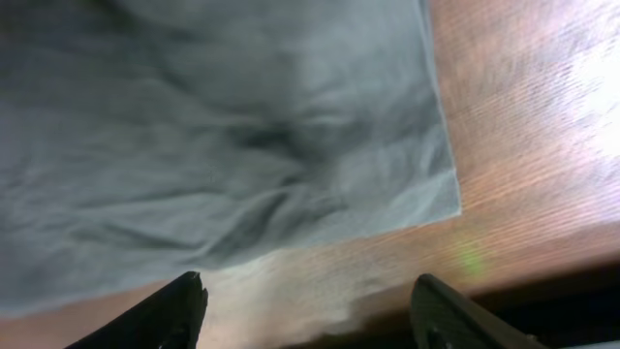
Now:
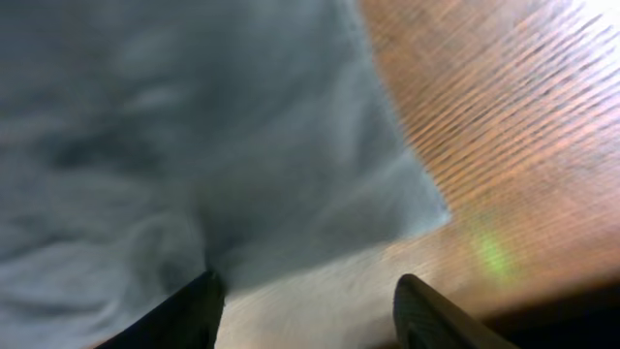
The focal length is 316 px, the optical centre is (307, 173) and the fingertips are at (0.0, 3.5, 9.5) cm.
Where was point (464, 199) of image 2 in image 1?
[468, 207]
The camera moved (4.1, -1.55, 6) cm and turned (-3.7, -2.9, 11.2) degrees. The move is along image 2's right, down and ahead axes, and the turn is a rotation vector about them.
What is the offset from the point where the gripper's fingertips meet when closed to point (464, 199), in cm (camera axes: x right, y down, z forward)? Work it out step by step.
Match in image 1: (468, 207)
Lens distortion: small
Without the rotation = (468, 207) rotated by (3.7, 2.9, -11.2) degrees = (490, 153)
Disparity in y = 153 - 199 = -46 px
Pixels from centre = 153 - 173 = -20 px
Depth = (focal length × move down - pixels from centre × move ahead) / disparity = (316 × (-1.55) - (-20) × 6) / (-46) = (-489.8 - (-120)) / (-46) = -369.8 / (-46) = 8.0 cm
Right of the camera = (x - centre x) × depth / focal length = (464 - 307) × 8.0 / 316 = 4.0 cm
Down from the camera = (y - centre y) × depth / focal length = (199 - 173) × 8.0 / 316 = 0.7 cm
From the fingertips = (right, down, depth) - fingertips = (4.0, 0.7, 8.0) - (0.0, 3.5, 9.5) = (4.0, -2.8, -1.5) cm
Would the fingertips close on that exact spot? no
